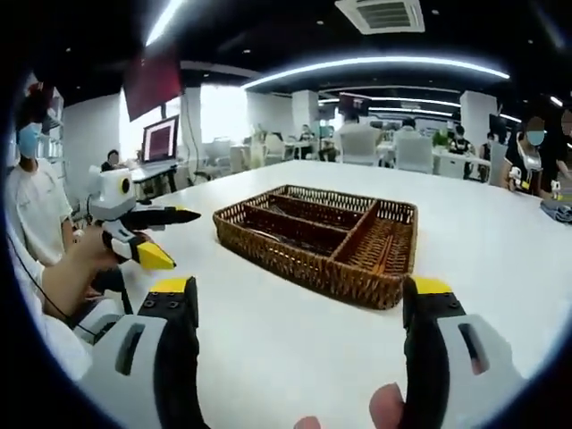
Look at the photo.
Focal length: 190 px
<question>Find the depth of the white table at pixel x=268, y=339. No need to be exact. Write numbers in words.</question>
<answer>Sixteen centimetres</answer>
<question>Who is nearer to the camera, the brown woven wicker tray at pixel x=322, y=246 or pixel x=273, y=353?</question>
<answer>Pixel x=273, y=353</answer>
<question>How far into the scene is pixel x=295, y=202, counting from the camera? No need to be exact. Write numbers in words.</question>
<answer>Forty-two centimetres</answer>
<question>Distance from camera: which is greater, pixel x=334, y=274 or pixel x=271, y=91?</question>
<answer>Pixel x=271, y=91</answer>
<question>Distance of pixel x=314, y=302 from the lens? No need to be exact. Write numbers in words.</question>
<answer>Twenty-one centimetres</answer>
